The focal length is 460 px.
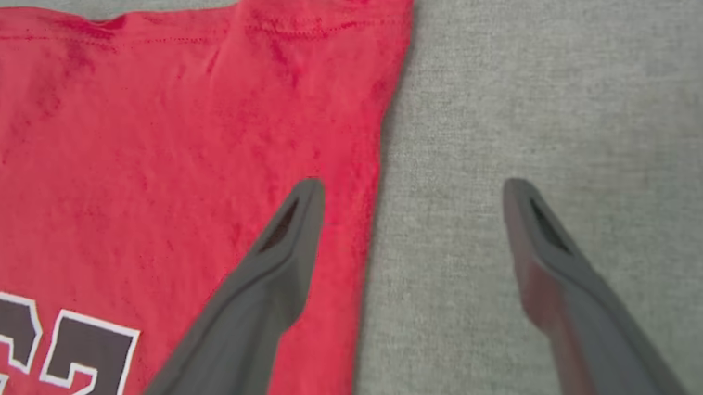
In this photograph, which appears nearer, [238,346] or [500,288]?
[238,346]

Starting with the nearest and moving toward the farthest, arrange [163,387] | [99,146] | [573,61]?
[163,387]
[573,61]
[99,146]

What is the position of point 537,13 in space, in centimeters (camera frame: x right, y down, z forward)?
(8.0, -8.0, 18.2)

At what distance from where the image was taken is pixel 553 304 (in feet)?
0.258

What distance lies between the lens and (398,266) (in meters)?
0.177

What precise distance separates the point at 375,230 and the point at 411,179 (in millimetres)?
25

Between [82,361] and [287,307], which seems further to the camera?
[82,361]

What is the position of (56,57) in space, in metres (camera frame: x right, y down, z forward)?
(-0.167, -0.080, 0.269)

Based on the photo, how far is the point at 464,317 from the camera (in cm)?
16.5

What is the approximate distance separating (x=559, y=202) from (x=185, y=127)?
0.568 feet

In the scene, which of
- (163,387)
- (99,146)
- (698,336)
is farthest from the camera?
(99,146)

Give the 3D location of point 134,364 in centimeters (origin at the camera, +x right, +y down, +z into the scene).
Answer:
(-9.1, 7.1, 20.7)

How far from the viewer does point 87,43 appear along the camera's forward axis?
265mm

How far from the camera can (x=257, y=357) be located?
7.3 cm

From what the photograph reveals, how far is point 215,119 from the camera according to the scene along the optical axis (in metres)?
0.222

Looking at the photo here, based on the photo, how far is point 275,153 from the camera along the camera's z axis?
0.207 metres

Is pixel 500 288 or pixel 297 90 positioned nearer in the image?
pixel 500 288

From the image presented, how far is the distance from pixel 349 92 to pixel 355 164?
0.034 meters

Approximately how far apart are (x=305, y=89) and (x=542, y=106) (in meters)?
0.105

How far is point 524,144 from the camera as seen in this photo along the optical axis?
0.171m

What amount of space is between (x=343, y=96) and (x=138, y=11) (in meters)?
0.145

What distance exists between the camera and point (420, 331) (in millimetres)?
170

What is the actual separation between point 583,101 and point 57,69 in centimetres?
27.7
